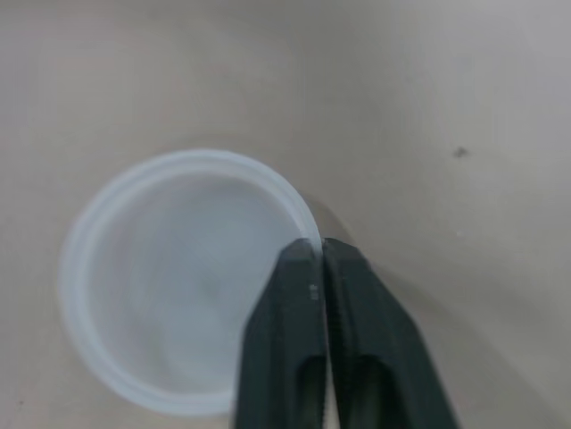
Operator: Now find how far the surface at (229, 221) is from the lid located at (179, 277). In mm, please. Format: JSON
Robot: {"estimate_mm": 23}
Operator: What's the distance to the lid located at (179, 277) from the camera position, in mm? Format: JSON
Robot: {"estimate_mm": 105}
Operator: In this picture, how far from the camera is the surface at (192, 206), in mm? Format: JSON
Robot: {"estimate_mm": 104}
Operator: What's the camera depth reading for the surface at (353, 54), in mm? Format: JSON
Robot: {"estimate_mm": 115}
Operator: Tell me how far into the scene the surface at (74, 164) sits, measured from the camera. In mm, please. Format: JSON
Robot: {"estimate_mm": 106}
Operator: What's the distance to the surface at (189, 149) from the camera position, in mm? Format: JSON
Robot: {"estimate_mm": 104}
